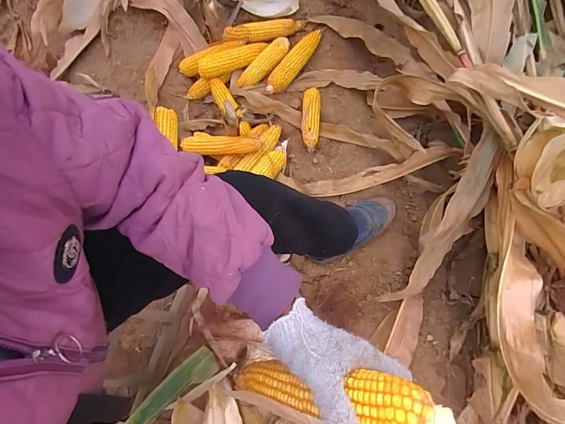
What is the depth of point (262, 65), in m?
0.847
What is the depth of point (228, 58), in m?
0.841
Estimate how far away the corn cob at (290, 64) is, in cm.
84.3
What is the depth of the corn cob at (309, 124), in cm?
81.6
